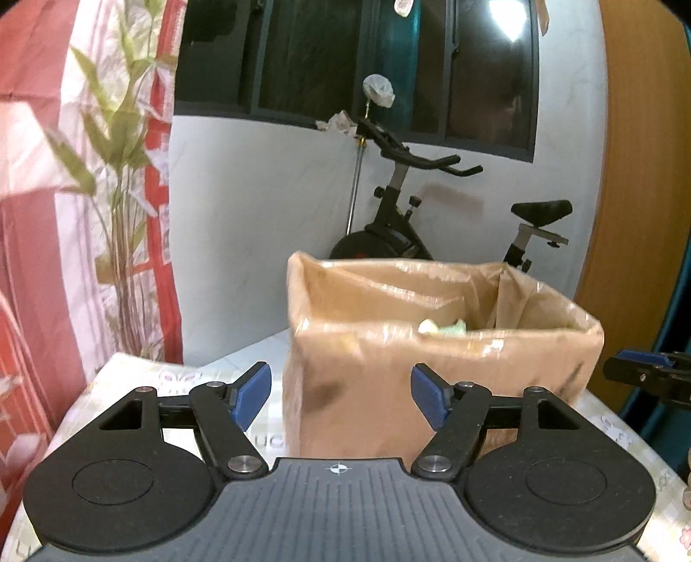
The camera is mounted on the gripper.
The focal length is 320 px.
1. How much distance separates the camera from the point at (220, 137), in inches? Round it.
Approximately 40 in
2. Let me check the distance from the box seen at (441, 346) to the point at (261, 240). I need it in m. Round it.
Approximately 1.22 m
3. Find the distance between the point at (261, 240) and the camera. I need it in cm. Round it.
Approximately 132 cm
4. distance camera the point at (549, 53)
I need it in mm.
Approximately 919 mm
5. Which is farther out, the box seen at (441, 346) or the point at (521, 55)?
The point at (521, 55)
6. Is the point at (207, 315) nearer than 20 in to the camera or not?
No
